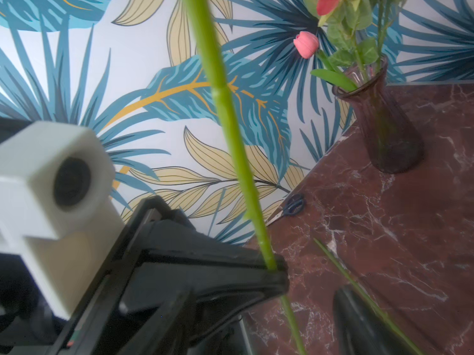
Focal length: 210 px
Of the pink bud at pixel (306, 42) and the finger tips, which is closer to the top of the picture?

the pink bud at pixel (306, 42)

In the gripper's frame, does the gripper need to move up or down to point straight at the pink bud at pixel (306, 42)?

up

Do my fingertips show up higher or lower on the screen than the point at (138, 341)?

higher

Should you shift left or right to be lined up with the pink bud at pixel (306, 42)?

right

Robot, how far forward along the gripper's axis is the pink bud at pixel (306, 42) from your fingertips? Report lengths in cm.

37.4

